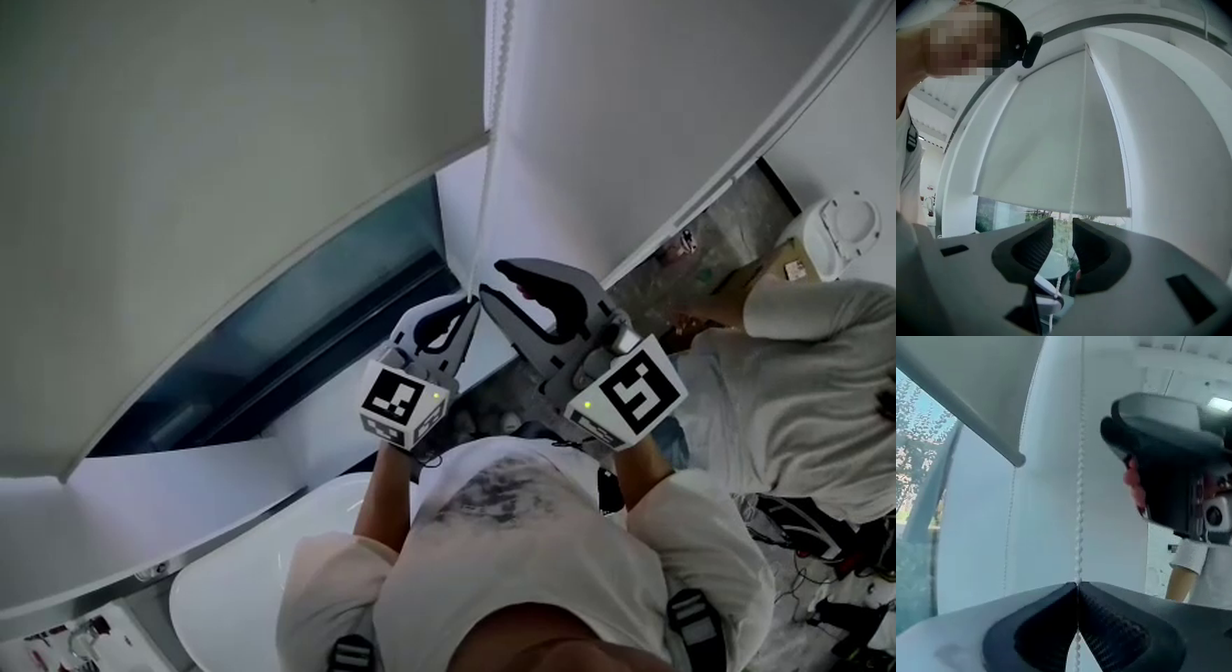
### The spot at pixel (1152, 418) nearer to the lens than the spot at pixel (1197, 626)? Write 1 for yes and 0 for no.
0

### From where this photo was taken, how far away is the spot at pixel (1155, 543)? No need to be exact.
90 inches, roughly.

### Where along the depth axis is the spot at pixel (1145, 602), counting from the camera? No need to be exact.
That's 3 inches.

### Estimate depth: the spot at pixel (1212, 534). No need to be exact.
The camera is 4 inches from the spot at pixel (1212, 534).

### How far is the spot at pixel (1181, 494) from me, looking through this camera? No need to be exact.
Roughly 5 inches.

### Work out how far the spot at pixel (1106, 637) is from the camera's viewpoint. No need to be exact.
About 3 inches from the camera.

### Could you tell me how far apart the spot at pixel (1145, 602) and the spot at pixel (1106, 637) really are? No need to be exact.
I get 1 inch.

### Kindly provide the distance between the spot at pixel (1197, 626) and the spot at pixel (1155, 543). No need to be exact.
Roughly 105 inches.

